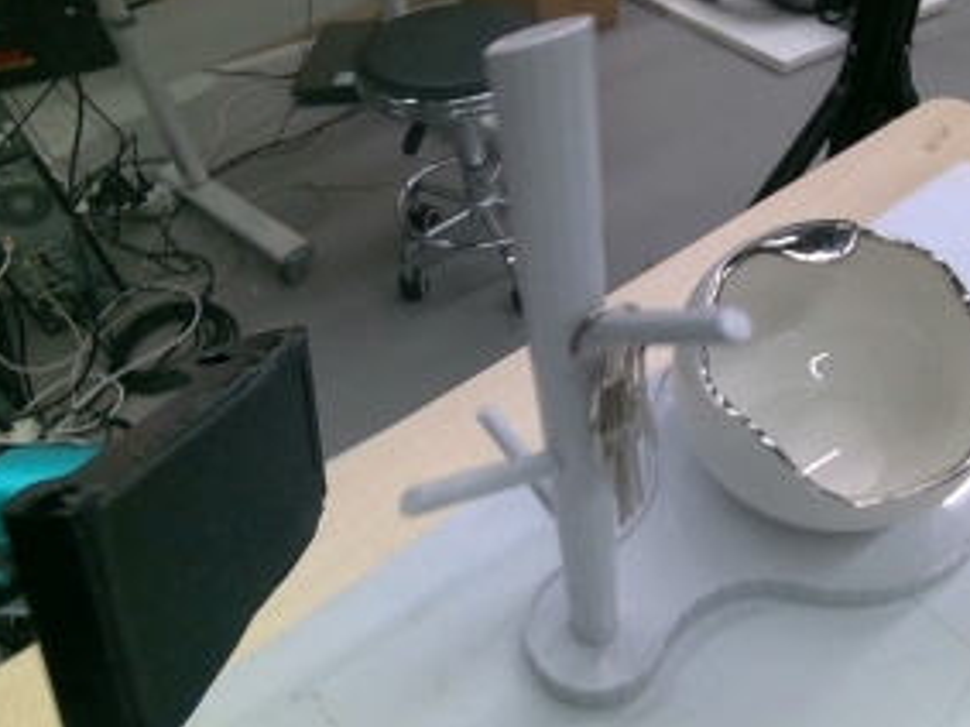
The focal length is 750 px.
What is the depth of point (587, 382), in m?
0.187
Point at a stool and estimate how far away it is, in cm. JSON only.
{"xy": [419, 73], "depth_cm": 111.0}
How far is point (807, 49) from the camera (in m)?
2.024
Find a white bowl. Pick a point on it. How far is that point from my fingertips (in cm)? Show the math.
Where the fingertips would meet: pixel (663, 368), depth ~ 11.4 cm
White bowl: pixel (838, 413), depth ~ 35.9 cm
Ahead = object depth - fingertip depth = 35.9 - 11.4 = 24.5 cm
Right of the fingertips ~ 10.5 cm
Down from the fingertips ~ 3.8 cm
Straight-line distance = sqrt(ahead**2 + right**2 + down**2) = sqrt(24.5**2 + 10.5**2 + 3.8**2) = 26.9 cm
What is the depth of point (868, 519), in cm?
28.9
